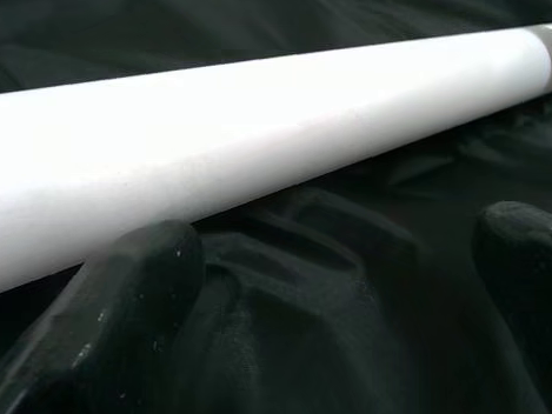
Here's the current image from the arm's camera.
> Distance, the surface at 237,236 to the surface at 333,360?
3.8 cm
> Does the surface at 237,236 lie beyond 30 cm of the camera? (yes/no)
no
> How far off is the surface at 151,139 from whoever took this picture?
10.3 cm
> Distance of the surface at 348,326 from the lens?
11.2 cm
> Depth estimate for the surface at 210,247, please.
11.9 cm
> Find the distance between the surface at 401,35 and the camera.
19.5 cm
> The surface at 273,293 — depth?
11.5 cm
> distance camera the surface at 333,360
10.5 cm
